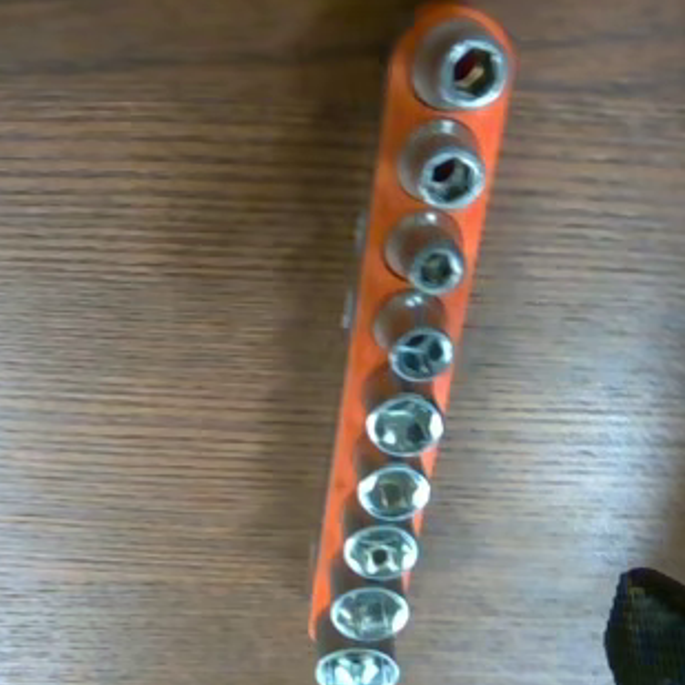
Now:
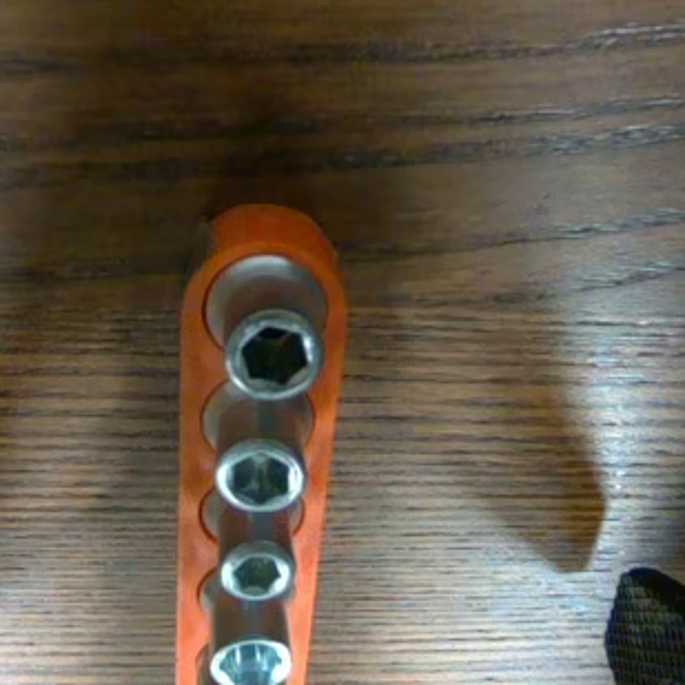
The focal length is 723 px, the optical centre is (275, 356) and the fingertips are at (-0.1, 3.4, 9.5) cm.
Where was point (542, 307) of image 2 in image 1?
[651, 95]
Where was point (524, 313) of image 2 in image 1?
[637, 100]
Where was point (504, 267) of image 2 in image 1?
[624, 58]
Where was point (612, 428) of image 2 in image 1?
out of view
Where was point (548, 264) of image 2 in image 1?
[659, 58]
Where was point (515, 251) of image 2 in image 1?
[634, 45]
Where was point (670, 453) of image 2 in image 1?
out of view
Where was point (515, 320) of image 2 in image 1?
[629, 106]
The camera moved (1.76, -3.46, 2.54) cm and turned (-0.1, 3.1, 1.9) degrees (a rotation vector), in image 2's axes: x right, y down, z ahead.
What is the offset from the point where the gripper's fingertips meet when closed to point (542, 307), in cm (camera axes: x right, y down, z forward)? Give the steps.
Same point in image 1: (651, 95)
Lens distortion: small
With the camera's turn undone = (651, 95) rotated by (0.1, -3.1, -1.9) degrees = (594, 89)
Shift in y = 89 − 307 = -218 px
Pixels from centre = 89 − 356 = -267 px
Depth = (focal length × move down − pixels from centre × move ahead) ÷ shift = (723 × (-3.46) − (-267) × 2.54) ÷ (-218) = (-2501.58 − (-678.18)) ÷ (-218) = -1823.4 ÷ (-218) = 8.4 cm
Right of the camera = (x − centre x) × depth ÷ focal length = (542 − 275) × 8.4 ÷ 723 = 3.1 cm
Down from the camera = (y − centre y) × depth ÷ focal length = (307 − 356) × 8.4 ÷ 723 = -0.6 cm
From the fingertips = (right, down, depth) − fingertips = (3.1, -0.6, 8.4) − (-0.1, 3.4, 9.5) = (3.2, -4.0, -1.1) cm
Would the fingertips close on that exact spot? no
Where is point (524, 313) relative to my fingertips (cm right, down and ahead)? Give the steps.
Same point in image 1: (637, 100)
Lens distortion: small
With the camera's turn undone = (637, 100) rotated by (0.1, -3.1, -1.9) degrees = (581, 94)
Shift in y = 94 − 313 = -219 px
Pixels from centre = 94 − 356 = -262 px
Depth = (focal length × move down − pixels from centre × move ahead) ÷ shift = (723 × (-3.46) − (-262) × 2.54) ÷ (-219) = (-2501.58 − (-665.48)) ÷ (-219) = -1836.1 ÷ (-219) = 8.4 cm
Right of the camera = (x − centre x) × depth ÷ focal length = (524 − 275) × 8.4 ÷ 723 = 2.9 cm
Down from the camera = (y − centre y) × depth ÷ focal length = (313 − 356) × 8.4 ÷ 723 = -0.5 cm
From the fingertips = (right, down, depth) − fingertips = (2.9, -0.5, 8.4) − (-0.1, 3.4, 9.5) = (3.0, -3.9, -1.1) cm
Would the fingertips close on that exact spot? no
